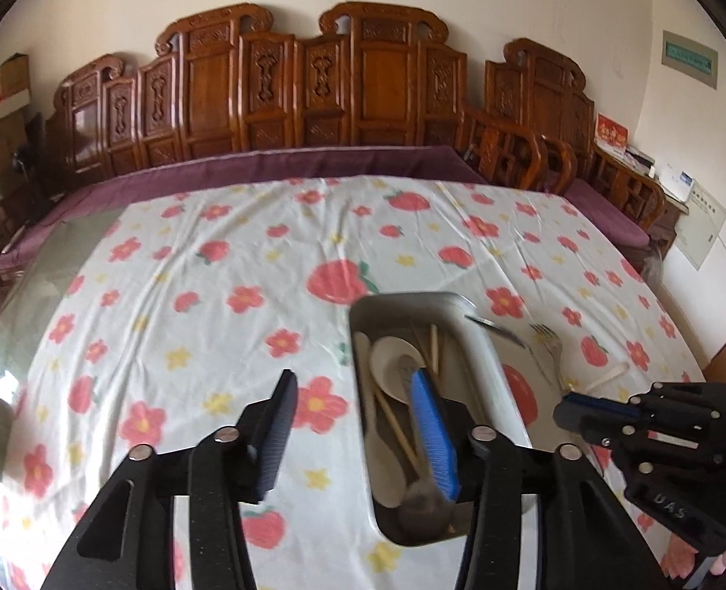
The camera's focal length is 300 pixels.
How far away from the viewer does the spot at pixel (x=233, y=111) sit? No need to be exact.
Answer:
The depth is 95 cm.
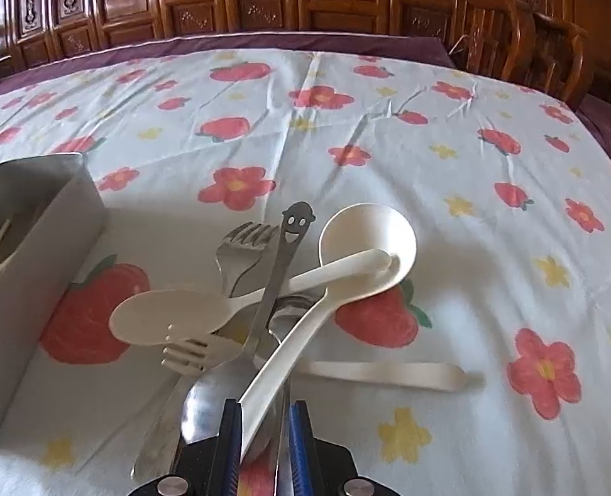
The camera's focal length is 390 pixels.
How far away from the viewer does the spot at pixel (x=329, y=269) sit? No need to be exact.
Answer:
The depth is 21 cm.
